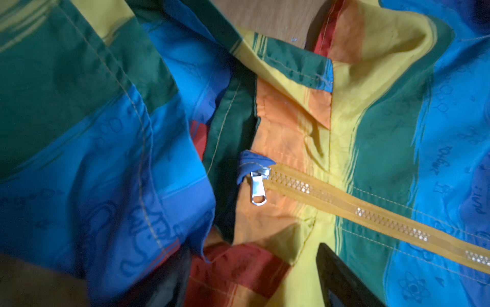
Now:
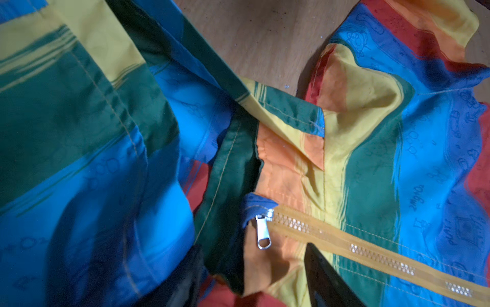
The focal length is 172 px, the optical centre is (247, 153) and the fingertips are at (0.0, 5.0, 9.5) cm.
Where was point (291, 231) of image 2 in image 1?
[289, 191]
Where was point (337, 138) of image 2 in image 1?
[347, 93]
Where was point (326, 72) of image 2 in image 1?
[340, 18]
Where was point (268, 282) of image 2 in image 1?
[261, 235]
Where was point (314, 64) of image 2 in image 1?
[327, 10]
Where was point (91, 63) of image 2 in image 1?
[80, 18]
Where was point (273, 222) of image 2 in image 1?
[270, 180]
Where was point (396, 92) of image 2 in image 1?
[427, 32]
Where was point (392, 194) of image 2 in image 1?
[411, 157]
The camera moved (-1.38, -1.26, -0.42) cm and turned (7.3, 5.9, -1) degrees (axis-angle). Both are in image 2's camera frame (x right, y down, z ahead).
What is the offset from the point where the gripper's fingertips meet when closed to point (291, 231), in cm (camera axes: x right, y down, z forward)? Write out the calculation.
Match in image 1: (289, 191)
Lens distortion: small
Without the rotation = (289, 191) rotated by (-7.3, -5.9, 1) degrees = (271, 214)
Disparity in x = 271 - 291 = -20 px
Pixels from centre = 271 - 247 = 24 px
Depth = (focal length × move right - pixels from centre × move ahead) / disparity = (172 × (-1.38) - 24 × (-0.42)) / (-20) = (-237.36 - (-10.08)) / (-20) = -227.28 / (-20) = 11.4 cm
Right of the camera ≈ 2.9 cm
Down from the camera ≈ 4.8 cm
Offset = (right, down, depth) - fingertips = (2.9, 4.8, 11.4) - (0.0, 5.0, 9.5) = (2.9, -0.2, 1.9) cm
If I closed now, would that point be between the fingertips? no
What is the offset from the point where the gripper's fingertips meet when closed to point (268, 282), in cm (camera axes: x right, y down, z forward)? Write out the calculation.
Match in image 1: (261, 235)
Lens distortion: small
Without the rotation = (261, 235) rotated by (-7.3, -5.9, 1) degrees = (242, 264)
Disparity in x = 242 - 268 = -26 px
Pixels from centre = 242 - 247 = -5 px
Depth = (focal length × move right - pixels from centre × move ahead) / disparity = (172 × (-1.38) - (-5) × (-0.42)) / (-26) = (-237.36 - 2.1) / (-26) = -239.46 / (-26) = 9.2 cm
Right of the camera ≈ 1.1 cm
Down from the camera ≈ 6.5 cm
Offset = (right, down, depth) - fingertips = (1.1, 6.5, 9.2) - (0.0, 5.0, 9.5) = (1.1, 1.5, -0.3) cm
If I closed now, would that point be between the fingertips? maybe
